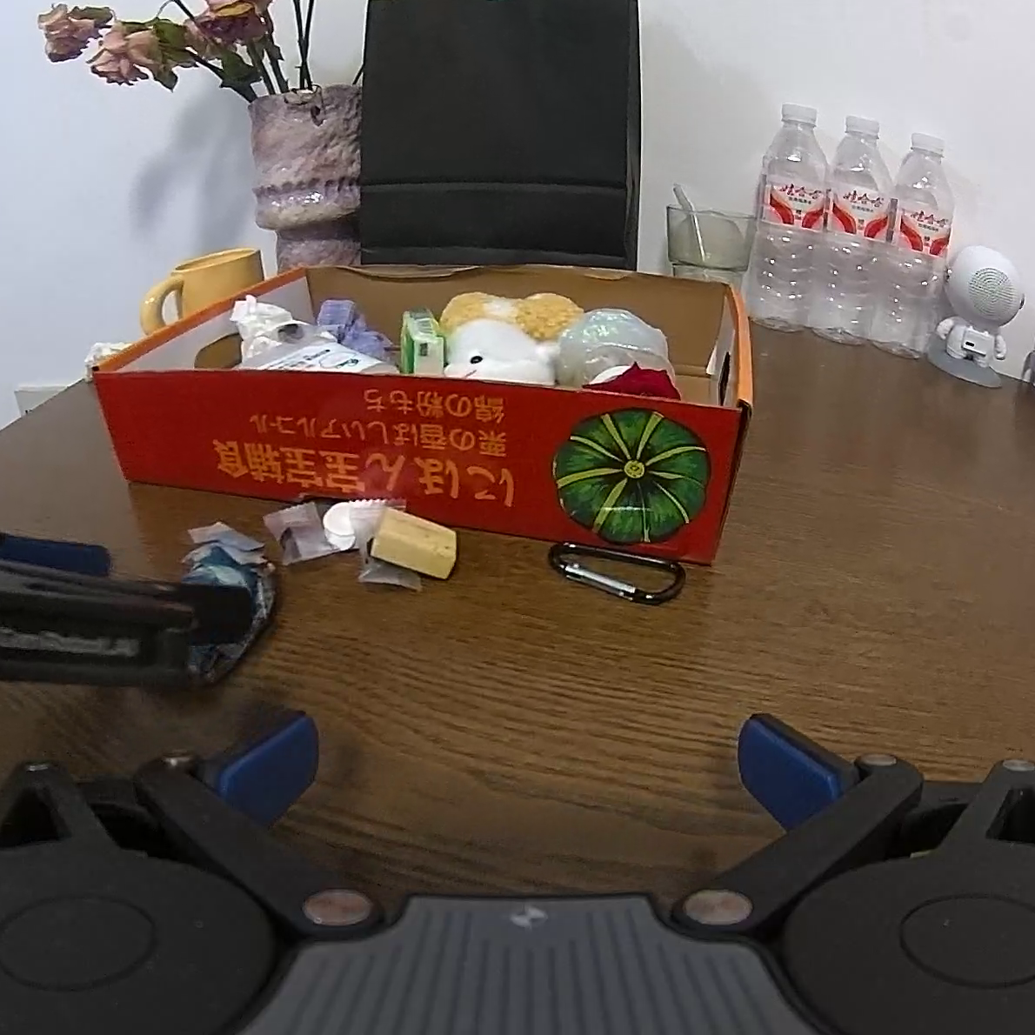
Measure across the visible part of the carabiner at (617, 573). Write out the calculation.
True size ≈ 5.4 cm
Opposite edges: (549, 560), (683, 587)
Size in the image = sqrt((683 - 549)^2 + (587 - 560)^2) = 137 px
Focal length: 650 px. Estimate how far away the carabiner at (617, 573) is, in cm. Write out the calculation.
Distance = focal length * true size / size in the image = 650 * 5.4 / 137 = 25.6 cm
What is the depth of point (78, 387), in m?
0.485
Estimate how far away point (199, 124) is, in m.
0.628
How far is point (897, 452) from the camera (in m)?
0.361
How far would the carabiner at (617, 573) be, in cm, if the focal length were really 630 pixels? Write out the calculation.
Distance = focal length * true size / size in the image = 630 * 5.4 / 137 = 24.8 cm
